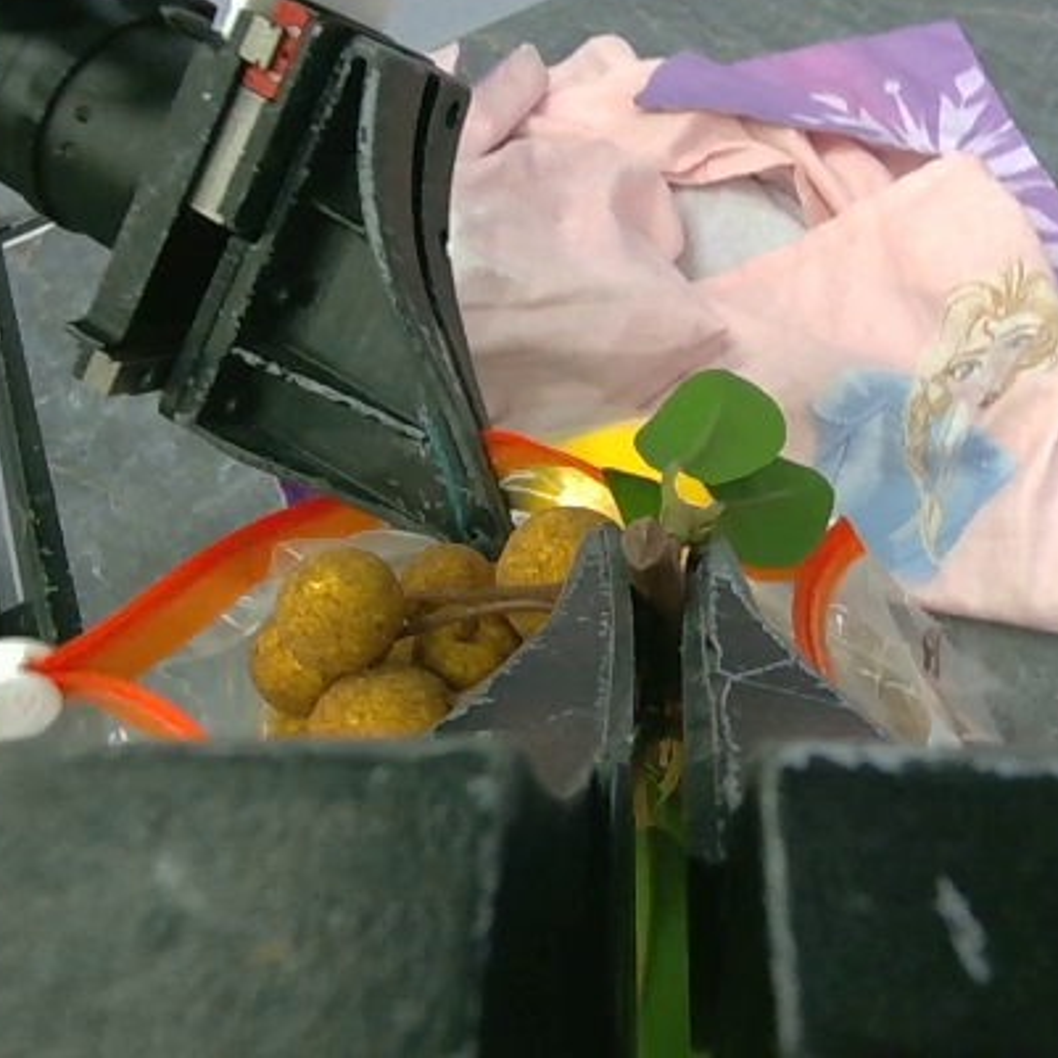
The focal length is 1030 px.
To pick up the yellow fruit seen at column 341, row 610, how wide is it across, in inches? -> approx. 0.8 inches
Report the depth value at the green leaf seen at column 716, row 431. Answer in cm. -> approx. 17.0 centimetres
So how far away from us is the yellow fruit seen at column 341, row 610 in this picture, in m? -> approx. 0.174 metres
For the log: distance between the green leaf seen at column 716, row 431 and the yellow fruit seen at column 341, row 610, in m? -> approx. 0.070 metres
